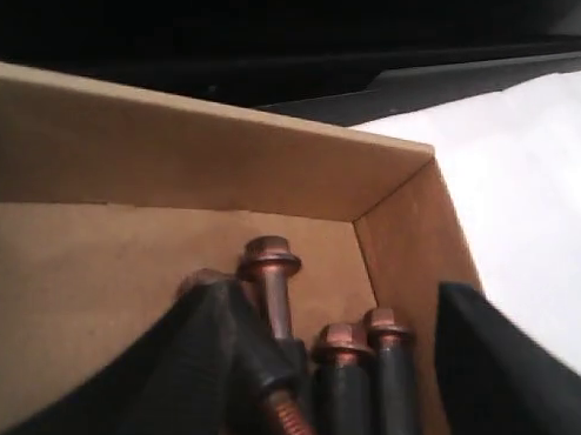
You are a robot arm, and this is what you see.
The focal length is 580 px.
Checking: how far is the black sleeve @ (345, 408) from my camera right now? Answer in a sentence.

Along the camera's viewing axis, the black sleeve @ (345, 408) is 0.16 m out.

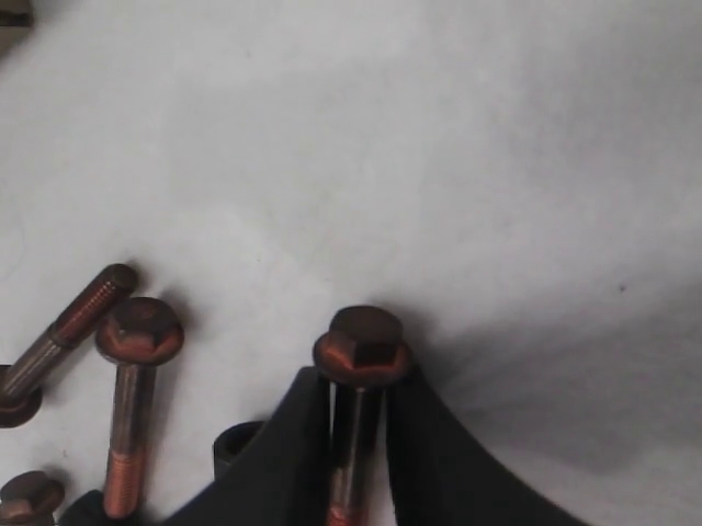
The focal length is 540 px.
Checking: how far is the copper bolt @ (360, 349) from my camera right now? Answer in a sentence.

Along the camera's viewing axis, the copper bolt @ (360, 349) is 0.10 m out.

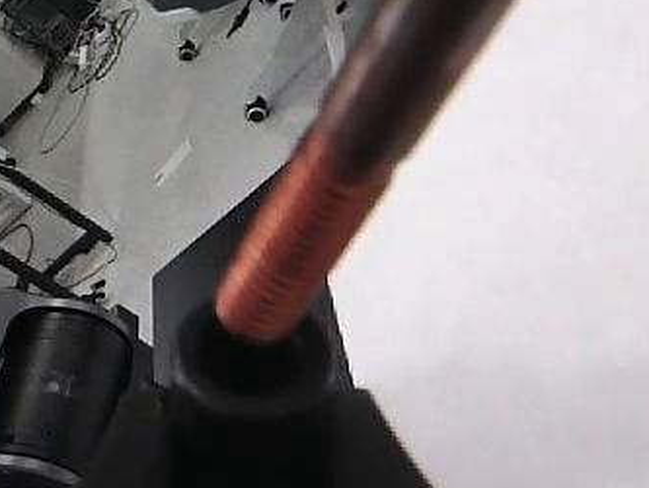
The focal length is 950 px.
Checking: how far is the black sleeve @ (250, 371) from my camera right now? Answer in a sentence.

Along the camera's viewing axis, the black sleeve @ (250, 371) is 0.10 m out.

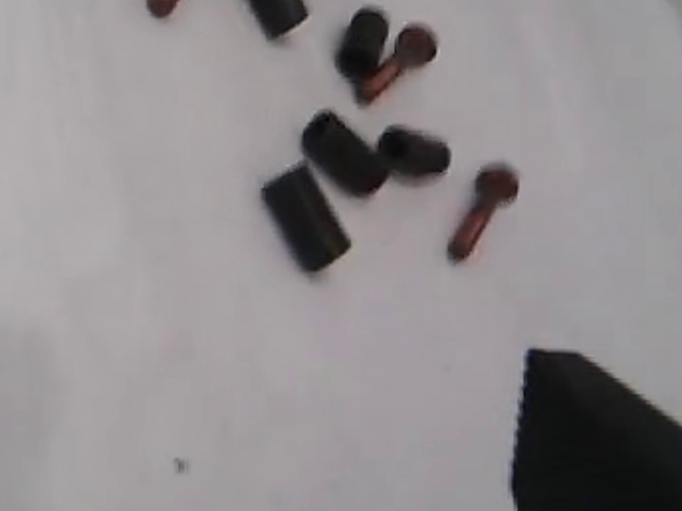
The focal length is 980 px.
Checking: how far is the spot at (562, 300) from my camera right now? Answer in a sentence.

Along the camera's viewing axis, the spot at (562, 300) is 0.50 m out.

